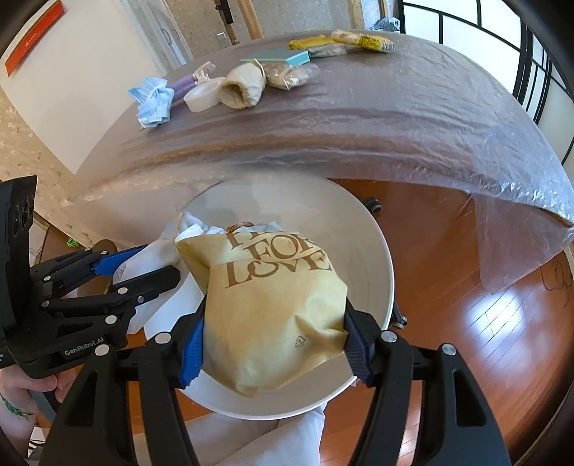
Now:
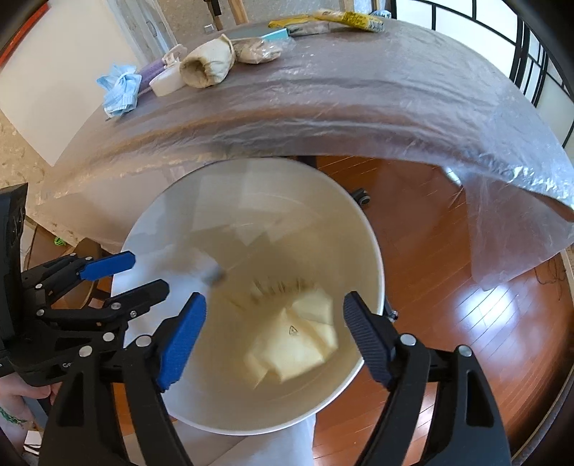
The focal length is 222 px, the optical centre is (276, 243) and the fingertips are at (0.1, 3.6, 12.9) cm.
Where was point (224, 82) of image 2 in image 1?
[258, 105]
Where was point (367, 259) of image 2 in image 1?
[379, 265]
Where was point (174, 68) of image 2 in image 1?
[206, 85]
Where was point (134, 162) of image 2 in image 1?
[180, 174]
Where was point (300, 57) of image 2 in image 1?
[324, 83]
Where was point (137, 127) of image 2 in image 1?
[178, 141]
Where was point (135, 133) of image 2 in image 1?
[177, 146]
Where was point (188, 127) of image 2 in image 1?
[233, 147]
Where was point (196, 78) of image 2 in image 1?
[232, 99]
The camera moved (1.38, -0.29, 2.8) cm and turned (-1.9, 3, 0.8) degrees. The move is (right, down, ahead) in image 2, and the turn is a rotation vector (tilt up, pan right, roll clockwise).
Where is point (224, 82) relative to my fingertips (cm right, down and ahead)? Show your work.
Match in image 1: (258, 105)
Lens distortion: too large to triangulate
Depth by eye ≈ 12.8 cm
Right of the camera ≈ -3.8 cm
Down from the camera ≈ -11.8 cm
From the fingertips = (right, down, depth) - fingertips = (-3.8, -11.8, 12.8) - (0.1, 3.6, 12.9) = (-3.9, -15.4, -0.1) cm
Is that point where the fingertips would close? no
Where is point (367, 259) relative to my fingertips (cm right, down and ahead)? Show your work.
Match in image 1: (379, 265)
Lens distortion: small
Without the rotation = (379, 265) rotated by (1.9, -3, -0.8) degrees = (365, 256)
Shift in y = 256 - 259 = -3 px, too small to triangulate
Depth by eye ≈ 16.0 cm
Right of the camera ≈ 7.0 cm
Down from the camera ≈ 1.2 cm
From the fingertips = (right, down, depth) - fingertips = (7.0, 1.2, 16.0) - (0.1, 3.6, 12.9) = (6.9, -2.4, 3.1) cm
Is that point where the fingertips would close? no
